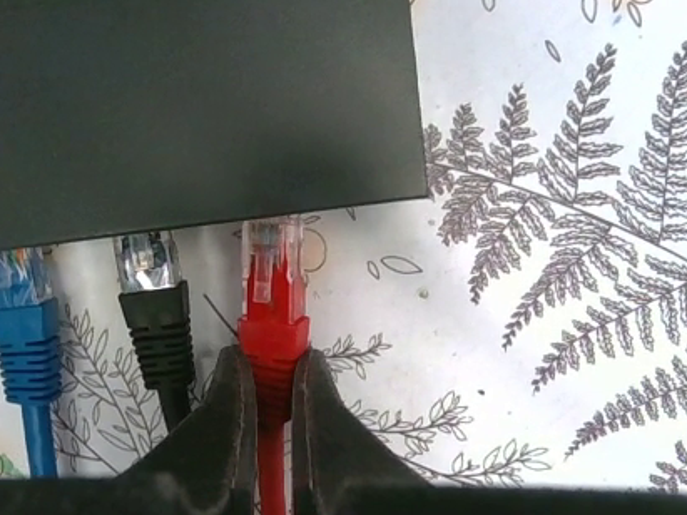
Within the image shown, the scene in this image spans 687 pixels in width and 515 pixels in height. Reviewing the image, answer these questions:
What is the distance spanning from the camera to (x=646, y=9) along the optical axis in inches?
5.80

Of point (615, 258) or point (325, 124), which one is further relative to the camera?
point (615, 258)

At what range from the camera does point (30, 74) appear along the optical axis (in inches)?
4.55

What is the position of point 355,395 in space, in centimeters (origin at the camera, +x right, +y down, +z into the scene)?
(0.3, 3.2, 15.3)

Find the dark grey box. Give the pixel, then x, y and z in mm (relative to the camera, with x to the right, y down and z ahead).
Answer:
[67,40], at (-49, -39, 115)

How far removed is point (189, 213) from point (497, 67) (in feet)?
0.245

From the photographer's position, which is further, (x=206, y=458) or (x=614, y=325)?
(x=614, y=325)

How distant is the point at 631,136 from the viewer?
15.0cm

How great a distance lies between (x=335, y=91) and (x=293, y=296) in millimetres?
41

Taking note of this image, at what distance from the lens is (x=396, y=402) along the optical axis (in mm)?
154

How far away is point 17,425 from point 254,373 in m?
0.066

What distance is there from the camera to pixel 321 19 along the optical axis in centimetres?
11.7

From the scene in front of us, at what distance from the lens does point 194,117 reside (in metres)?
0.118

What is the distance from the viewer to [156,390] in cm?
15.1

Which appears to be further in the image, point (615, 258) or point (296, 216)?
point (615, 258)

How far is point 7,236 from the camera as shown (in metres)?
0.120

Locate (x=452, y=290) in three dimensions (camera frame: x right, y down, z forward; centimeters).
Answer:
(2.4, 0.7, 15.2)
